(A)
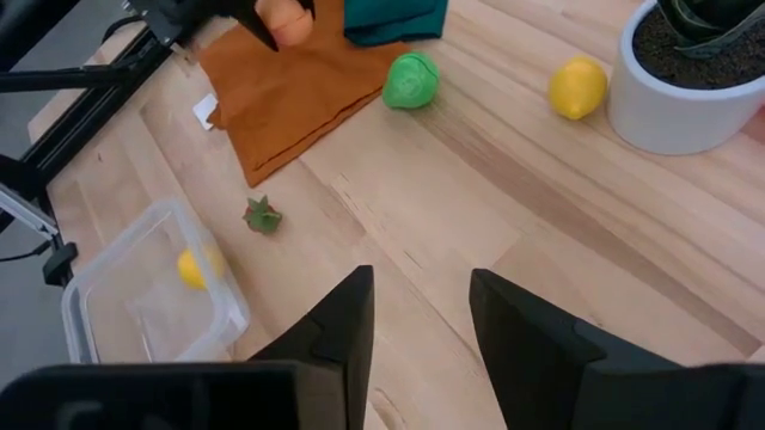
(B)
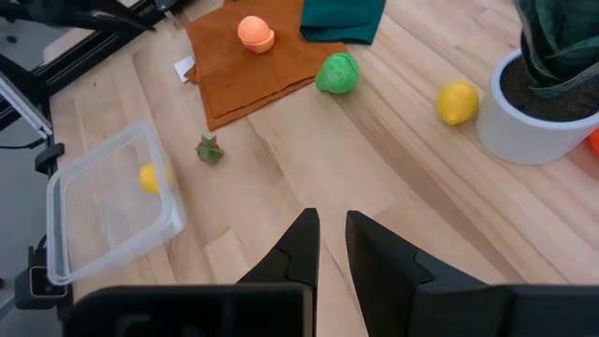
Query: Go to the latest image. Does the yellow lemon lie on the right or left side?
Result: right
